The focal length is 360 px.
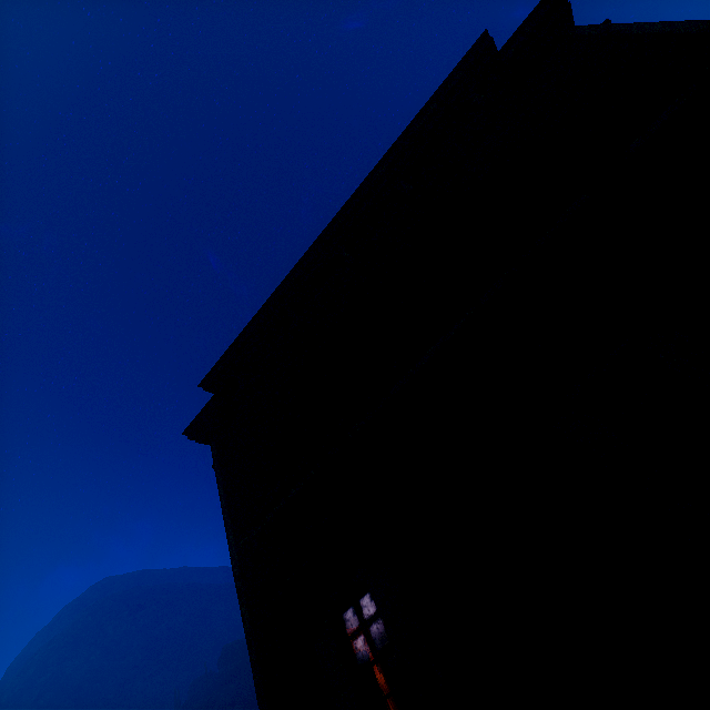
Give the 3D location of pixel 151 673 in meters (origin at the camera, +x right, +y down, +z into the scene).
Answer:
(-41.75, 65.42, 72.81)

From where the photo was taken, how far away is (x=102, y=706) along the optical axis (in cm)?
6856

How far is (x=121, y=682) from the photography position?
2862 inches

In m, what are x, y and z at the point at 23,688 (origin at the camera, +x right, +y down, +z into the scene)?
(-72.76, 73.25, 78.00)

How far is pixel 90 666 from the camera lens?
3091 inches

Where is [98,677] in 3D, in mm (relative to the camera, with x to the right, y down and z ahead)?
(-54303, 68143, 75062)

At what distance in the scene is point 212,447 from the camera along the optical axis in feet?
25.5

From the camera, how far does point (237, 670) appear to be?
53812 mm

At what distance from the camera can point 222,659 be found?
190 ft

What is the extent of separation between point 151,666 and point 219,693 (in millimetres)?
37226

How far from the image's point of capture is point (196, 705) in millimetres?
51812

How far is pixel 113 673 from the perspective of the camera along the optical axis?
75.6 m

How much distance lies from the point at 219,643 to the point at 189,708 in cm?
2612

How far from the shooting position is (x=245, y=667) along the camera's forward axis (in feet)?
178
